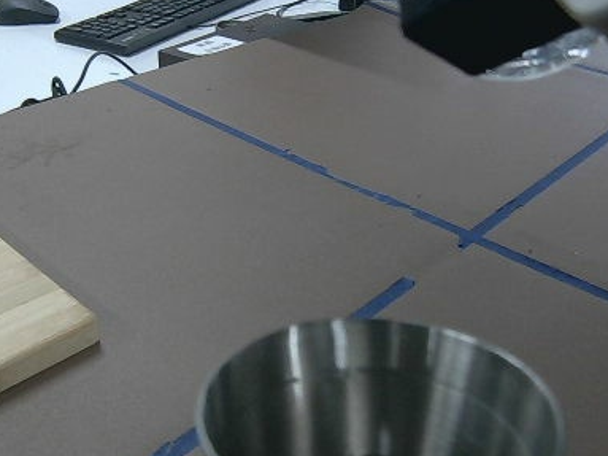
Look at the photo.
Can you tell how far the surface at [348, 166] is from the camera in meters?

0.587 m.

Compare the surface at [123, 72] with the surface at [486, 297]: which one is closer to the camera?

The surface at [486, 297].

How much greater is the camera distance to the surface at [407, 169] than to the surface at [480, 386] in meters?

0.458 m.

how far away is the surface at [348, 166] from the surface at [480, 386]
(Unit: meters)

0.466 m.

